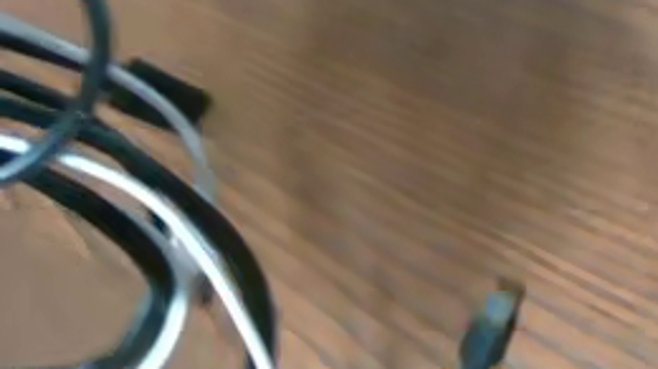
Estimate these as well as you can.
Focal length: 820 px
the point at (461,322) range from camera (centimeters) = 31.6
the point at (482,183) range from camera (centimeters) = 33.0
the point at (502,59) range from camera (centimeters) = 34.4
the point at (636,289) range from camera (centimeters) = 28.4
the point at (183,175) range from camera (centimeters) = 41.6
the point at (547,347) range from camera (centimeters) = 29.5
